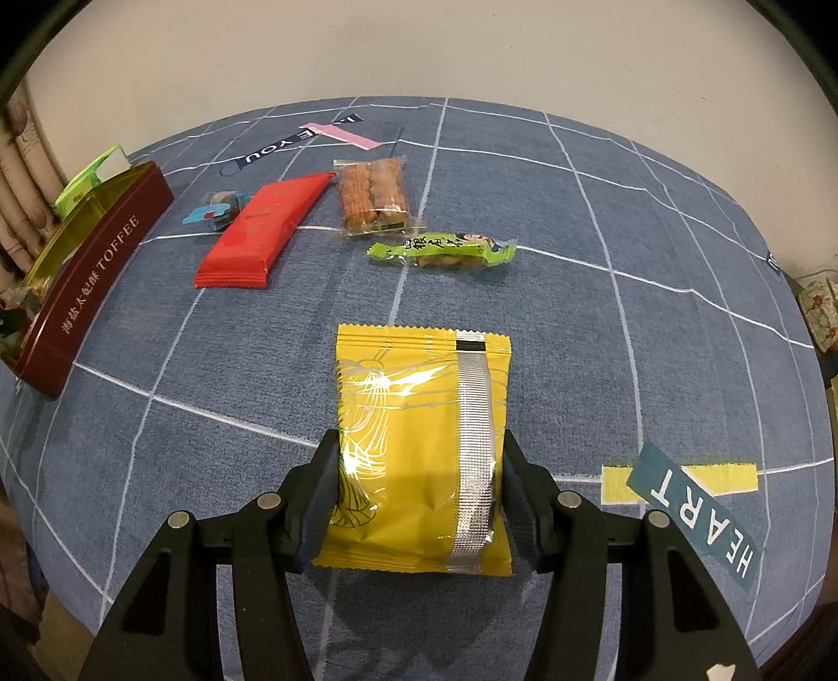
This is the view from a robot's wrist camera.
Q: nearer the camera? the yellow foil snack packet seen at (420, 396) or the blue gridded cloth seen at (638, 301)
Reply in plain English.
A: Comparing the yellow foil snack packet seen at (420, 396) and the blue gridded cloth seen at (638, 301), the smaller distance from the camera belongs to the yellow foil snack packet.
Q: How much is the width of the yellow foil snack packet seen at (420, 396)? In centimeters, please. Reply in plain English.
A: Measured across, the yellow foil snack packet seen at (420, 396) comes to 5.5 cm.
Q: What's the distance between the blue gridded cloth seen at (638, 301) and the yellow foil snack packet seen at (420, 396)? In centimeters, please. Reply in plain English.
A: A string stretched from the blue gridded cloth seen at (638, 301) to the yellow foil snack packet seen at (420, 396) would measure 14.8 cm.
